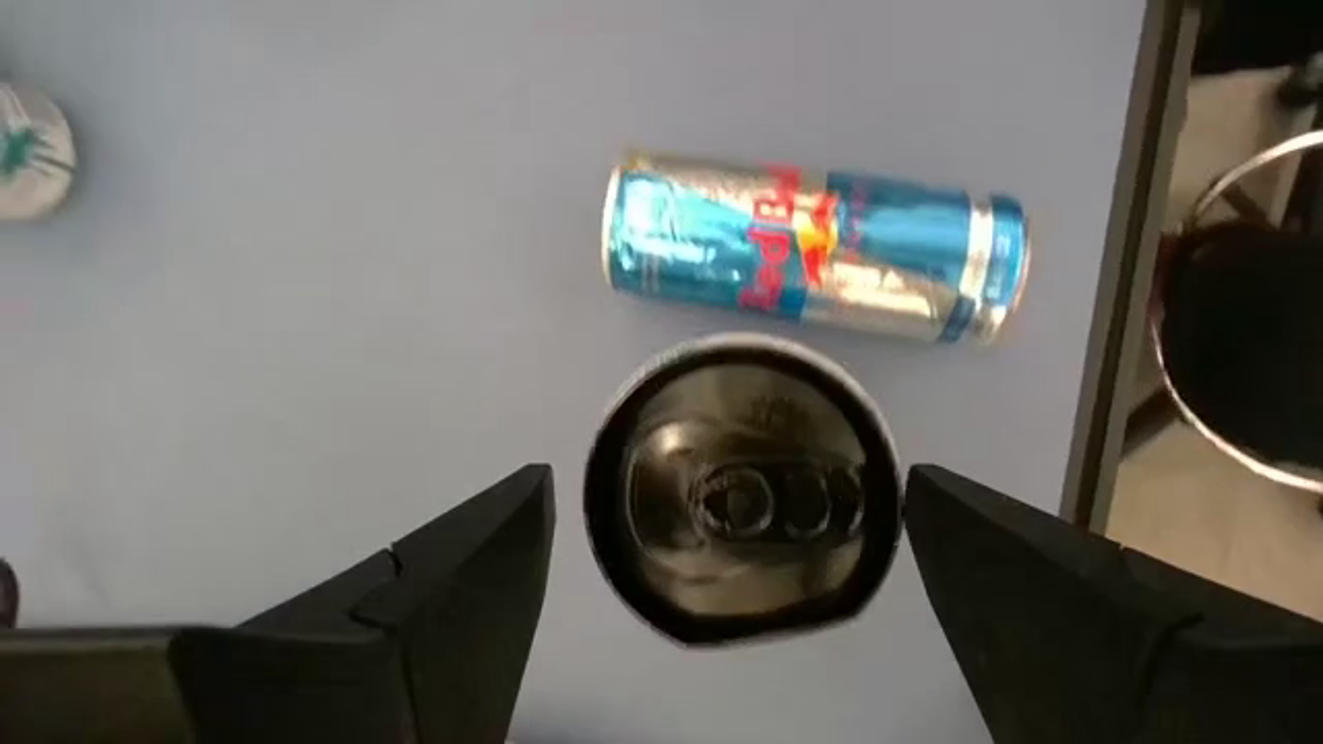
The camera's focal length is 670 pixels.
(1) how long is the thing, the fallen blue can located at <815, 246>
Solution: 13.8 cm.
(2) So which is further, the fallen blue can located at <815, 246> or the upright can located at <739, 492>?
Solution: The fallen blue can is further away.
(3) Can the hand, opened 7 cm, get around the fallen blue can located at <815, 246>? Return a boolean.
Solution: true
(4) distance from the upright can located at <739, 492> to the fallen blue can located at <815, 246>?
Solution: The distance is about 12.3 cm.
